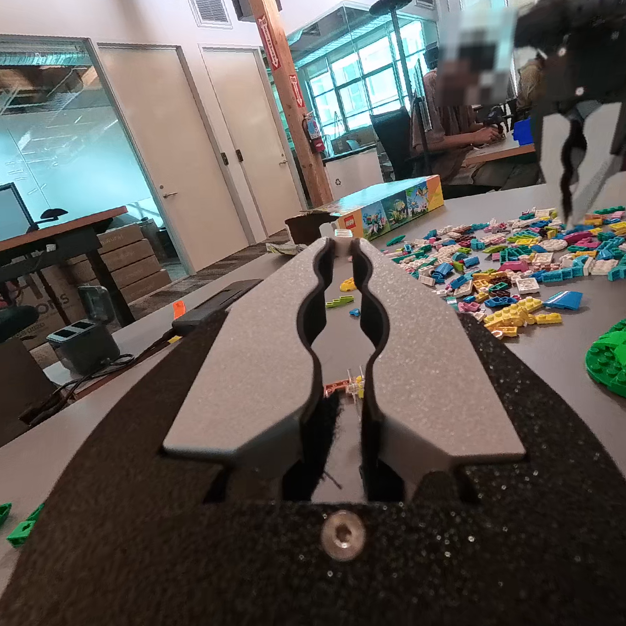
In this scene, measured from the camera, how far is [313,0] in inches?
164.35

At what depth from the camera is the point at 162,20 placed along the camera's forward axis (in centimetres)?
383.7

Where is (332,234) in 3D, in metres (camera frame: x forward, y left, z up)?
(0.601, -0.037, 0.134)

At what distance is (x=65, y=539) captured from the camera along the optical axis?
59 millimetres

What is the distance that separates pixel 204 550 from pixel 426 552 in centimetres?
2.9

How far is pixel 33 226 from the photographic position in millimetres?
2051

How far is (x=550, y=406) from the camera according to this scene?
0.231ft

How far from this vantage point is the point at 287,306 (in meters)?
0.099

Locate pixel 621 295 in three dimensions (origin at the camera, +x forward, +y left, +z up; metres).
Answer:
(0.263, -0.236, 0.014)

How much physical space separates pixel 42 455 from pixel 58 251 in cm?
143.3

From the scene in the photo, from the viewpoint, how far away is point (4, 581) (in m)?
0.224

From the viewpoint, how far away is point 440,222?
59.8 centimetres

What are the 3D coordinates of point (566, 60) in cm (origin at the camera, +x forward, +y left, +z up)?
(28.9, -22.5, 22.3)

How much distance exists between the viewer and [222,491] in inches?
2.55

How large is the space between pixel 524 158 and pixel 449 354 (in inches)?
74.40

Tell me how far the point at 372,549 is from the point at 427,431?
0.023 metres

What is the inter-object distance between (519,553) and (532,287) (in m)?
0.308
